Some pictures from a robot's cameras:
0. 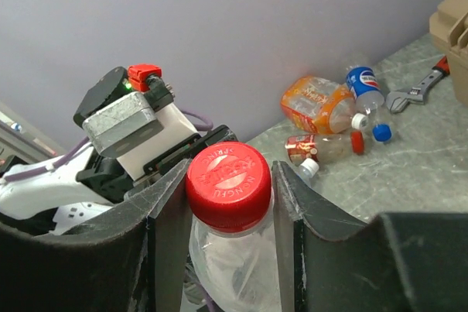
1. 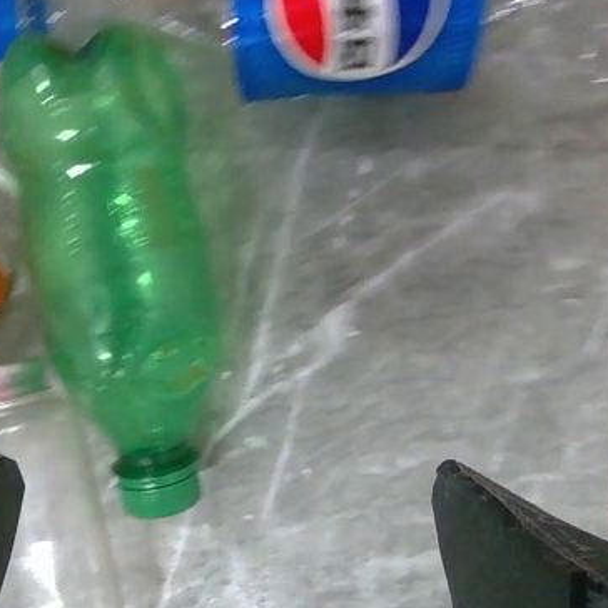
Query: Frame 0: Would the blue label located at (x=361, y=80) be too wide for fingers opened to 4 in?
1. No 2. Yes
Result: 1.
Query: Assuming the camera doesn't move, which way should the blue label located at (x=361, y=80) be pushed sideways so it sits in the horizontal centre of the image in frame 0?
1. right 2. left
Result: 2.
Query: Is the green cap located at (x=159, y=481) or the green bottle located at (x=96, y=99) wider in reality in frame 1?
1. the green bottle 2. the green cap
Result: 1.
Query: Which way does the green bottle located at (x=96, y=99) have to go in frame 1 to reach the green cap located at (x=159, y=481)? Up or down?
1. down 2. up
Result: 1.
